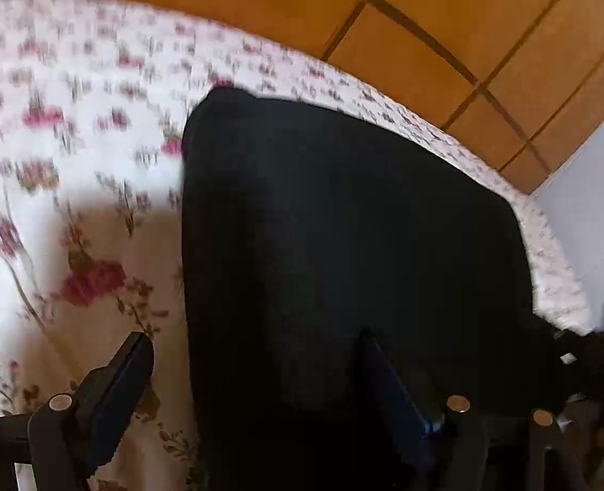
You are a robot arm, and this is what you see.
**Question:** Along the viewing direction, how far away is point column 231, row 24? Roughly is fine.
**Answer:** 0.41 m

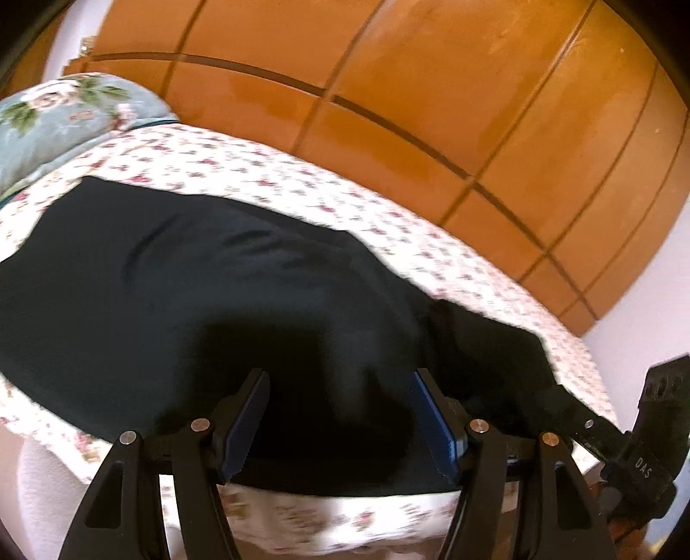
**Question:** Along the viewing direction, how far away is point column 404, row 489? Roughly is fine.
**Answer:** 0.14 m

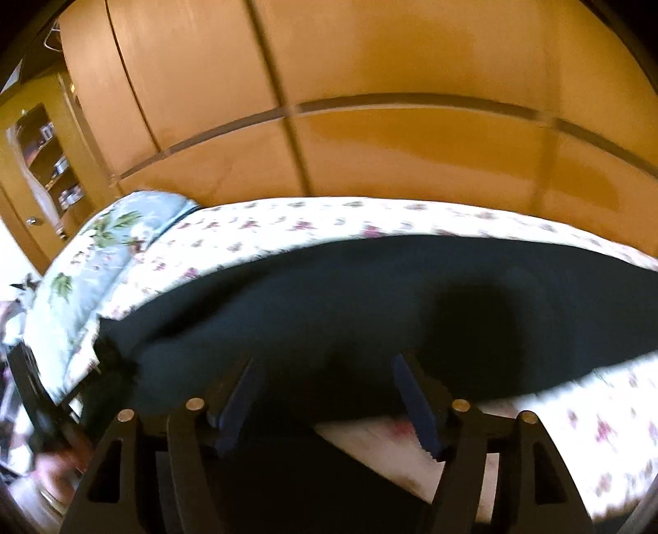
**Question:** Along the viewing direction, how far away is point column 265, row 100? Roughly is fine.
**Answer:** 0.32 m

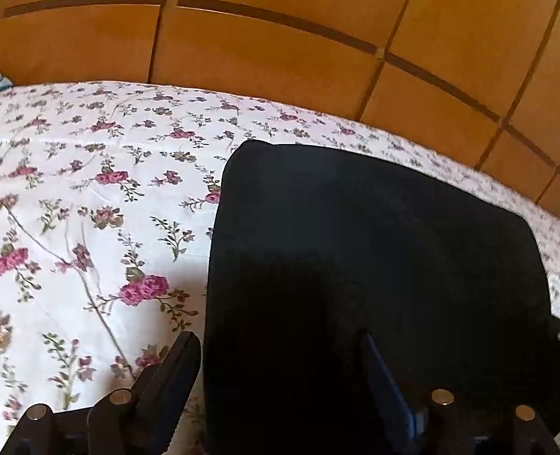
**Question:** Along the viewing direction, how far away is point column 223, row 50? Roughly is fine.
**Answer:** 0.46 m

